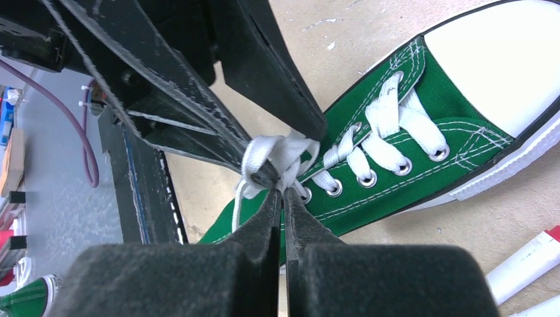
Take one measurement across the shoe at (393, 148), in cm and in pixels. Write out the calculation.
Actual size ≈ 8.3 cm
Edges: (360, 79), (422, 208)
Apparent size = √((422 − 360)² + (208 − 79)²) = 143 px
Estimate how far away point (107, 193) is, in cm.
41.0
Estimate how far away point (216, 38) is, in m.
0.152
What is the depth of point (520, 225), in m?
0.145
